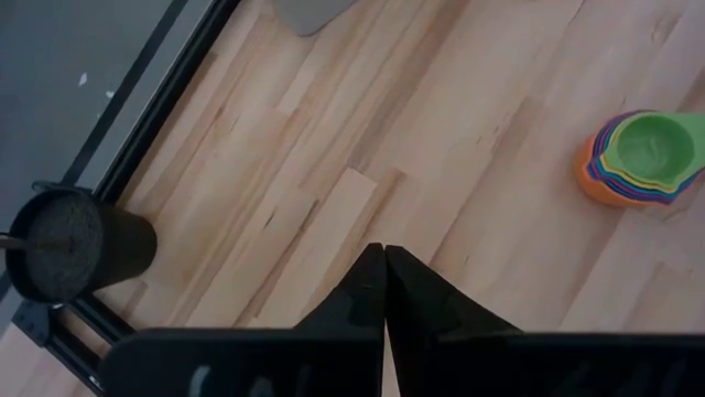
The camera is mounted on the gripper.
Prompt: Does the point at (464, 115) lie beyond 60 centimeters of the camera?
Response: No

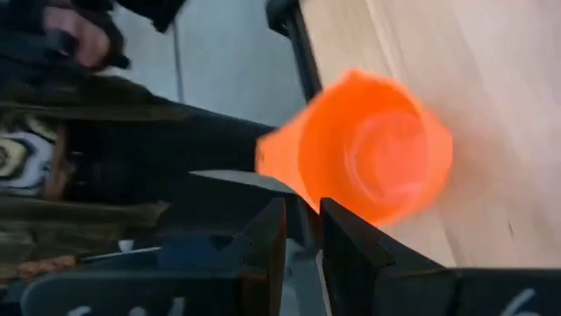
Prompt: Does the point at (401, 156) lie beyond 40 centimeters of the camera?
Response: No

